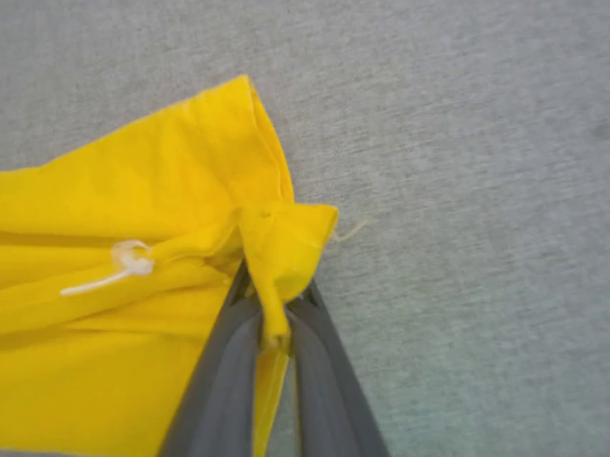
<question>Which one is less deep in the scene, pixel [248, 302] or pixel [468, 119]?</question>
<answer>Pixel [248, 302].</answer>
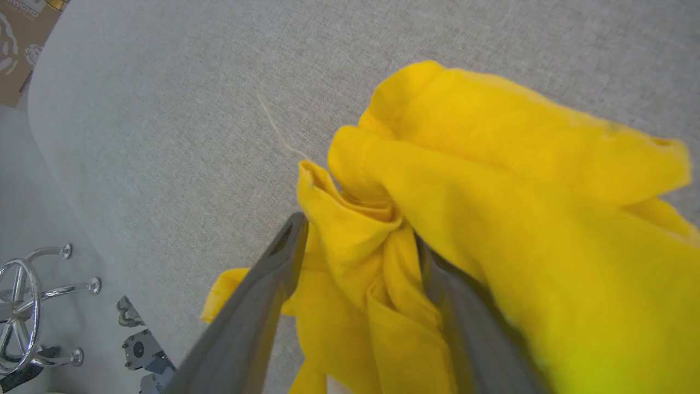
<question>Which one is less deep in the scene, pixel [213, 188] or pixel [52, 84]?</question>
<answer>Pixel [213, 188].</answer>
